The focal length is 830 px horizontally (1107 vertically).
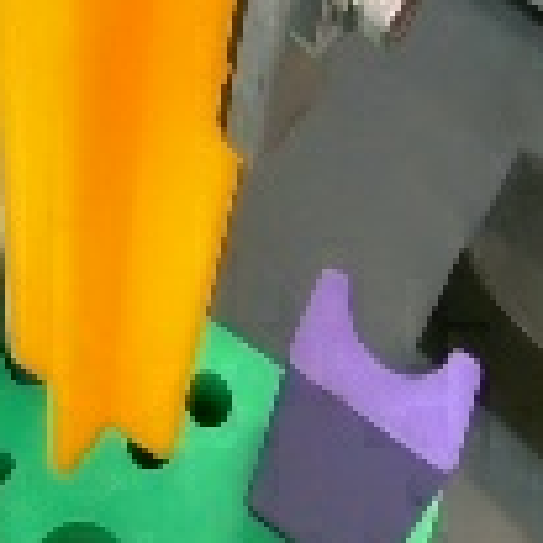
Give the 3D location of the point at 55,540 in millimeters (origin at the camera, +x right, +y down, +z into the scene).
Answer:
(-95, 89, 364)

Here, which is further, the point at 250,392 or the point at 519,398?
the point at 519,398

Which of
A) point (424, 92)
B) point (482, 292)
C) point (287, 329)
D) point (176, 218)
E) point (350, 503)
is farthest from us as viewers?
point (424, 92)

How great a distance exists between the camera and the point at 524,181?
1.677 feet

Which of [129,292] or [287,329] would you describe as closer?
[129,292]

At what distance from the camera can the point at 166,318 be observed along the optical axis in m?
0.191

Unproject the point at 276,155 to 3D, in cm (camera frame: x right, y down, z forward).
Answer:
(0.3, -5.5, 52.8)

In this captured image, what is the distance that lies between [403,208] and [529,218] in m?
0.069

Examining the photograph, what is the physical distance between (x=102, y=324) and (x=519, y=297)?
14.07 inches

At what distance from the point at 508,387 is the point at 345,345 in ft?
0.607

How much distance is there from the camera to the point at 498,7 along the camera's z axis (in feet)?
2.007

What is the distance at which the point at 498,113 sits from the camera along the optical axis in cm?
57.0

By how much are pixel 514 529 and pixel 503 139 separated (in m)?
0.194

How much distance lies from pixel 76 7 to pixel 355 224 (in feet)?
1.295

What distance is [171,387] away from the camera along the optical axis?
8.21 inches

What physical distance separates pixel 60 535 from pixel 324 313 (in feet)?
0.478

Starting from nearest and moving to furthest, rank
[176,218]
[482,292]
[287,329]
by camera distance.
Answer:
[176,218], [482,292], [287,329]

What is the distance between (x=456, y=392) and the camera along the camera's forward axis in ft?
0.986

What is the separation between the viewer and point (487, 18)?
0.606 metres

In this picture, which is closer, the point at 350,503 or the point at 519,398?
the point at 350,503

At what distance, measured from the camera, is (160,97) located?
153 millimetres

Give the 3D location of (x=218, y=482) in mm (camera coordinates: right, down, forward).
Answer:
(-24, 70, 380)

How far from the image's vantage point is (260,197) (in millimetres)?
511
